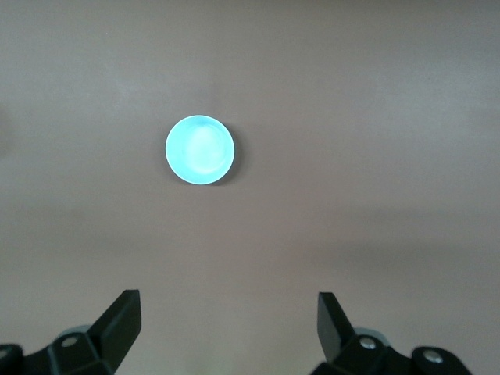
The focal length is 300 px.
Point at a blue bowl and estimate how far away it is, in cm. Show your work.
Position in the image: (200, 149)
Edges: (165, 150), (234, 150)
Apparent size = 234 - 165 = 69 px
Real size ≈ 12.3 cm
Depth = focal length · real size / apparent size = 300 · 12.3 / 69 = 53.5 cm
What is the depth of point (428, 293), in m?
0.596
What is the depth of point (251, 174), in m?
0.573
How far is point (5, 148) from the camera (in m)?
0.579
